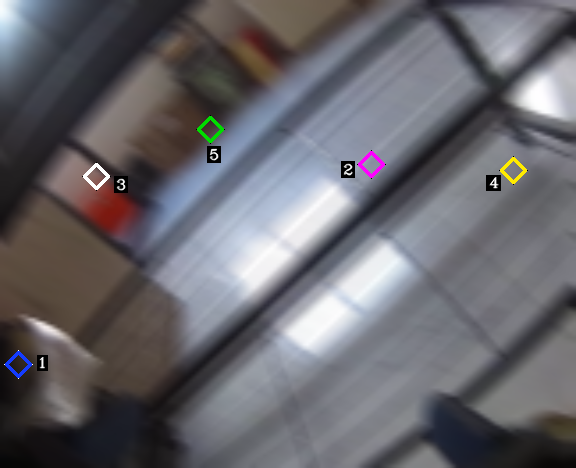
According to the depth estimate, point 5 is two hundred seventy centimetres from the camera.
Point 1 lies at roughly forty-two centimetres from the camera.
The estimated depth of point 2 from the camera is ninety centimetres.
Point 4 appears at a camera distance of fifty-seven centimetres.
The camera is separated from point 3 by two hundred seventy-three centimetres.
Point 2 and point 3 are two hundred thirty-three centimetres apart.
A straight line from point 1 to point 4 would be sixty-eight centimetres long.
